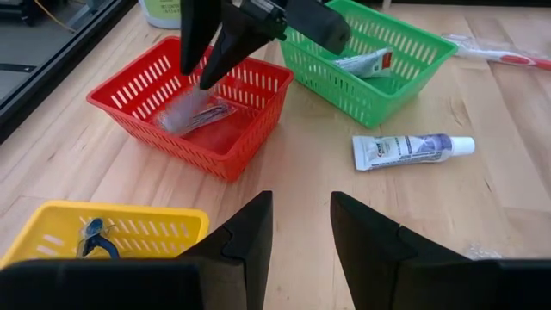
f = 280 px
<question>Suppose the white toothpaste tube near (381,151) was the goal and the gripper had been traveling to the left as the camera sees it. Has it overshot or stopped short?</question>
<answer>overshot</answer>
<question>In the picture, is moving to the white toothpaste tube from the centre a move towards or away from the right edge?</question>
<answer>towards</answer>
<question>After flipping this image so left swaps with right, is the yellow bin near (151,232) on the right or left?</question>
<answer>right</answer>
